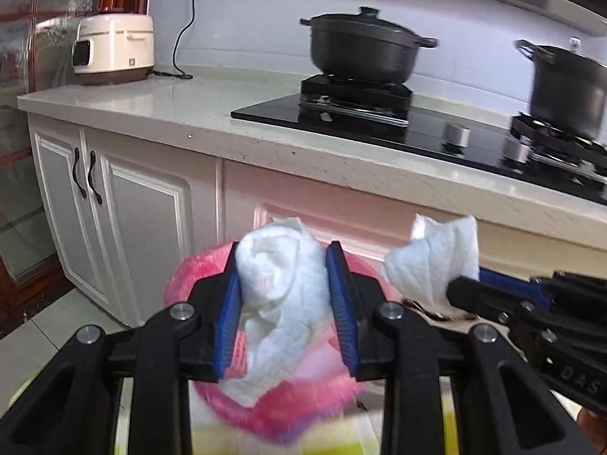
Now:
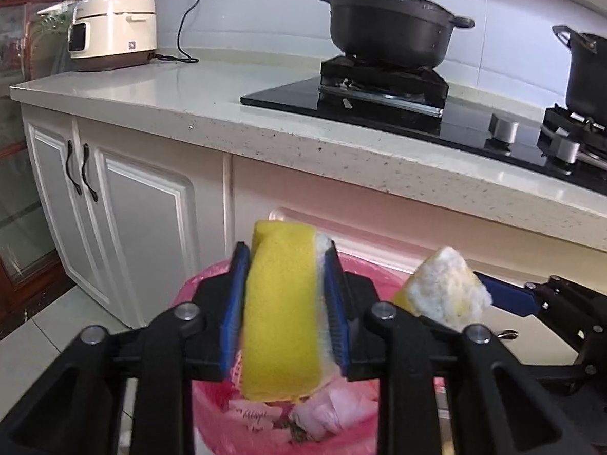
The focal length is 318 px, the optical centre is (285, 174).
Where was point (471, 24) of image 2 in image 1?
[435, 43]
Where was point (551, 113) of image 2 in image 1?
[516, 121]
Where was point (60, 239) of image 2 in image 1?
[62, 243]
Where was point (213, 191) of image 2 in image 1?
[207, 191]
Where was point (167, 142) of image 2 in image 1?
[168, 149]
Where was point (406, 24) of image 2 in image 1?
[375, 46]
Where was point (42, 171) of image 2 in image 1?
[47, 177]
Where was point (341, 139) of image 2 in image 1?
[312, 145]
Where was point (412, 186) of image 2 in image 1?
[368, 181]
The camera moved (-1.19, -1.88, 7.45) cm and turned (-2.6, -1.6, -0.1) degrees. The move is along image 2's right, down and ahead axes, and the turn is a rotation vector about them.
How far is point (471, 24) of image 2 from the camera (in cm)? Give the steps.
Same point in image 1: (435, 43)
Lens distortion: too large to triangulate
Depth by eye: about 43.1 cm
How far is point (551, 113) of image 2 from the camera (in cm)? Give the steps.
Same point in image 1: (516, 121)
Lens distortion: too large to triangulate
Depth by eye: about 47.3 cm
